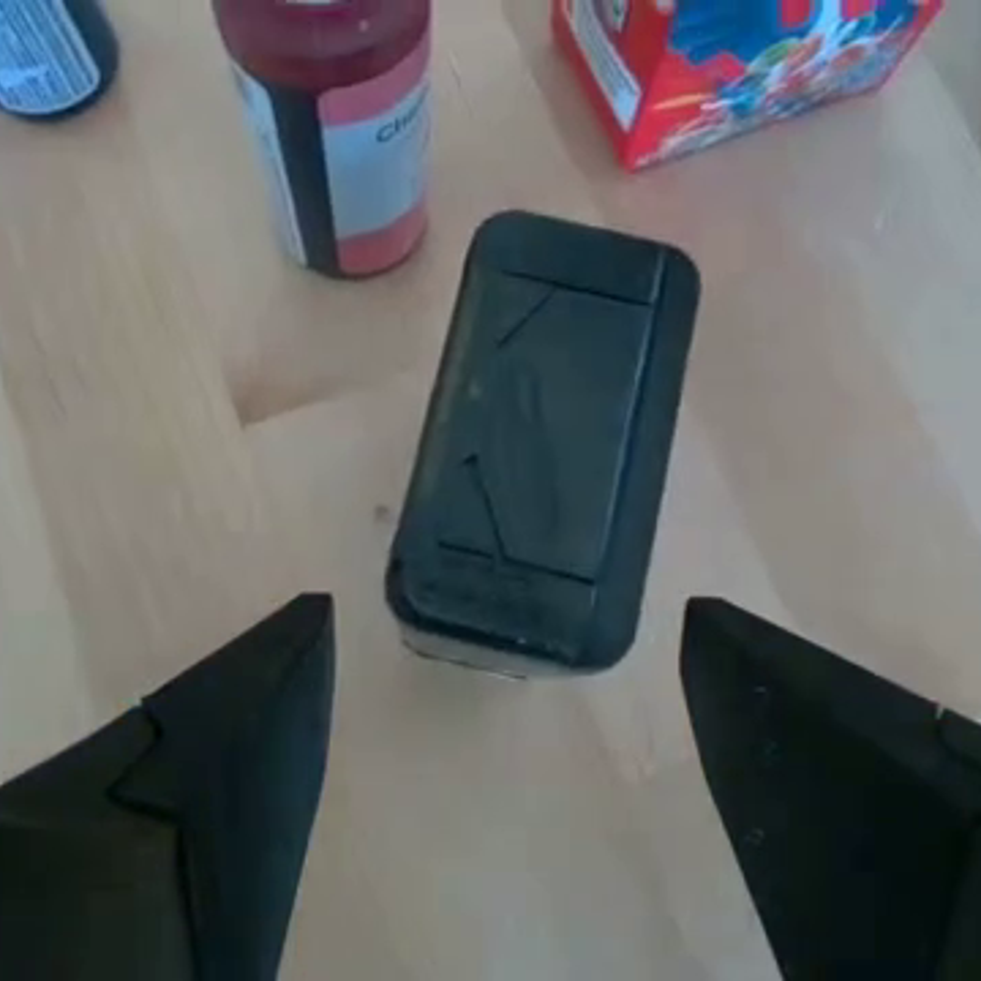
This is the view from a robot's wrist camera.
sideways and vertical correction to aim the gripper at the black pepper tin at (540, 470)? Roughly is fine.

right 2 mm, up 19 mm

How far must I push the gripper forward so the fingertips line up with the black pepper tin? Roughly is fine.

7 mm

